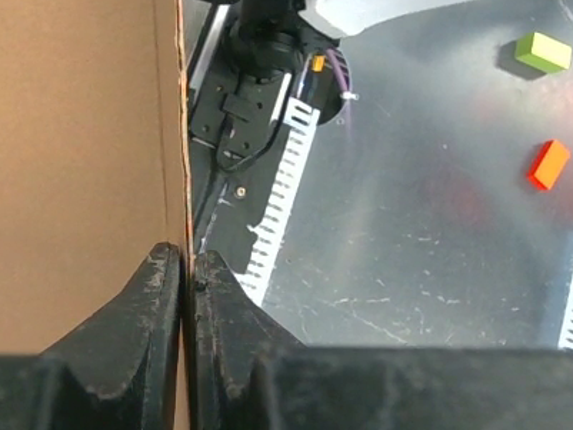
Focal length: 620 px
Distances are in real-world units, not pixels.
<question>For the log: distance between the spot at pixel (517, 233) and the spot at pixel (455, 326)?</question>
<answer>12.6 centimeters</answer>
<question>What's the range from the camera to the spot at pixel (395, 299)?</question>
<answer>62.4 centimeters</answer>
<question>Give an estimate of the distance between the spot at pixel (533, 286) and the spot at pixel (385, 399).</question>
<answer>71.3 centimeters</answer>
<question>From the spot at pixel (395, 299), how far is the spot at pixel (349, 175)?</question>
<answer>12.8 centimeters</answer>
